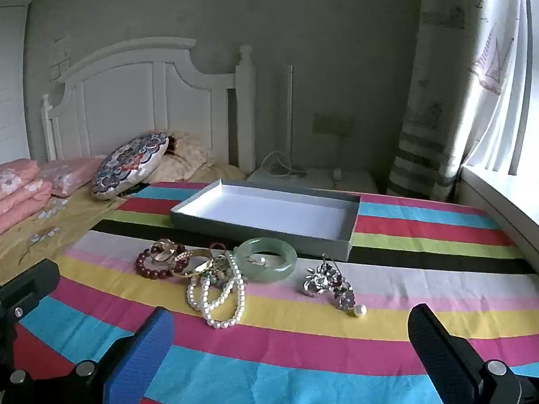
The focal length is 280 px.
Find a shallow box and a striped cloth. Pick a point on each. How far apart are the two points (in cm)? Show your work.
Shallow box: at (265, 215), depth ≈ 48.4 cm
Striped cloth: at (290, 386), depth ≈ 21.6 cm
Gap in the image plane ≈ 16.6 cm
Depth gap = 48.4 - 21.6 = 26.8 cm
Straight-line distance = sqrt(gap in the image plane^2 + depth gap^2) = sqrt(16.6^2 + 26.8^2) = 31.5 cm
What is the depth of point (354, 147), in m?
1.162
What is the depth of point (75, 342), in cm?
22.4
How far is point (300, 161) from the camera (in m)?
1.227
